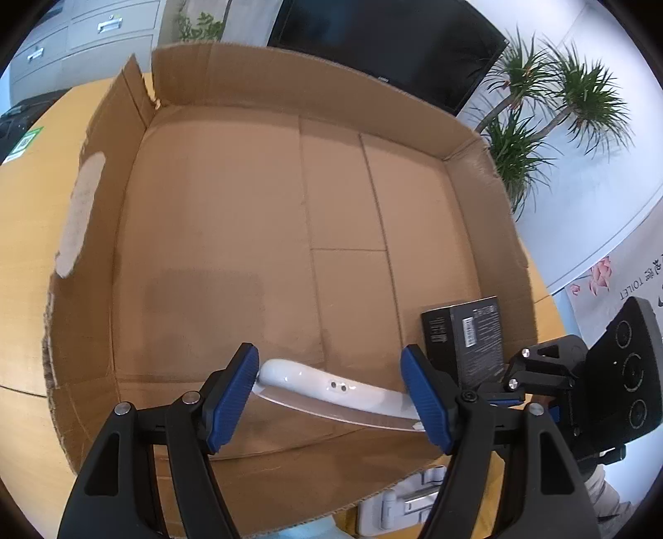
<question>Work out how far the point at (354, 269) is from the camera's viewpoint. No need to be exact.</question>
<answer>The distance between the camera and the point at (354, 269) comes out to 0.24 m.</answer>
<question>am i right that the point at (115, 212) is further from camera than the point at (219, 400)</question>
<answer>yes</answer>
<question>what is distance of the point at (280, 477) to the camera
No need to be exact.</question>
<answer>The point at (280, 477) is at a depth of 0.13 m.</answer>
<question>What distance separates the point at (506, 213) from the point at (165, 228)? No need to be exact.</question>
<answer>As the crow flies, the point at (506, 213) to the point at (165, 228) is 0.40 m.</answer>
